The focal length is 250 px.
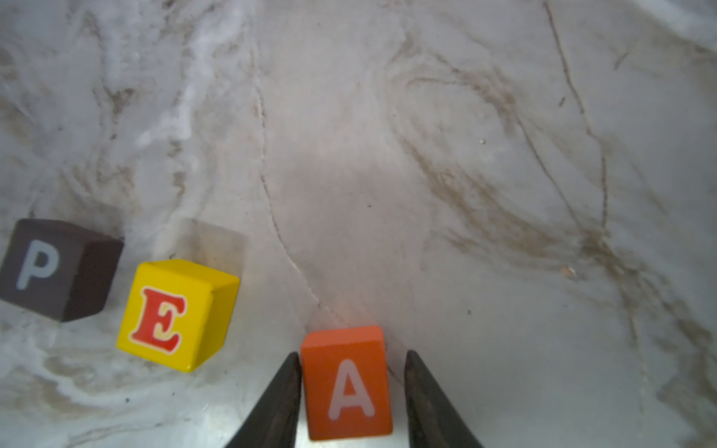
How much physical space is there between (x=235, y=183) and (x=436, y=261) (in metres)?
0.088

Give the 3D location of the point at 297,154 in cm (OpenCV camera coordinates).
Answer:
(-2.3, -2.7, 10.5)

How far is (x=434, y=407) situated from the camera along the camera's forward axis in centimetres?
6.8

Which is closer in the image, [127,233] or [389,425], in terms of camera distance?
[389,425]

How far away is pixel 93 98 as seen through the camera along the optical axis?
0.111 metres

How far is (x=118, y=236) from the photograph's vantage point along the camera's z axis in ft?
0.350

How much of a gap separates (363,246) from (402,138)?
4.5cm

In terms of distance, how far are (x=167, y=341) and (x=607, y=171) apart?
0.173 m

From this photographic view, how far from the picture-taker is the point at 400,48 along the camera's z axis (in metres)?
0.106

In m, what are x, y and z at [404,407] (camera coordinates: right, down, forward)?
(0.020, 0.067, 0.098)

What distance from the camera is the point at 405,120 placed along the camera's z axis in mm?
104

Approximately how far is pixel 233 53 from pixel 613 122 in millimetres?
160

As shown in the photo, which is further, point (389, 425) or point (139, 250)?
point (139, 250)

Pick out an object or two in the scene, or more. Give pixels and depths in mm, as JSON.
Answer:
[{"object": "marble table", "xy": [465, 155], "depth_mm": 102}, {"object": "block", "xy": [347, 384], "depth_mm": 84}]

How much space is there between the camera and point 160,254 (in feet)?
0.346

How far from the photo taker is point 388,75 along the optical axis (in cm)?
10.6

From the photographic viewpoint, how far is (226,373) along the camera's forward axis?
10.1 centimetres
